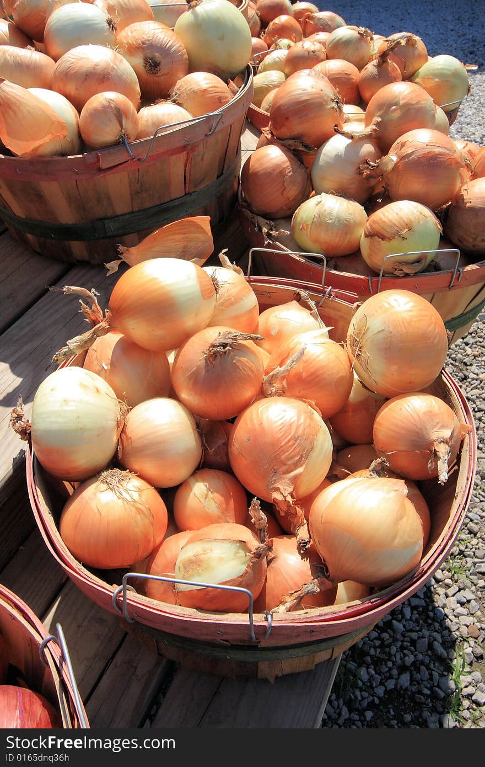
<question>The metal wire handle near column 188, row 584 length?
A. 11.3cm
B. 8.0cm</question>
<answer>A</answer>
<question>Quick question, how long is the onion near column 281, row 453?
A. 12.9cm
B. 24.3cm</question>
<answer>A</answer>
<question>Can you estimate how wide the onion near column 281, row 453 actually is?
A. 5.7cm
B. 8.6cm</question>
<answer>B</answer>
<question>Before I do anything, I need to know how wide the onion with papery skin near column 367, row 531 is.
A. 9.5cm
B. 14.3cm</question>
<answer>A</answer>
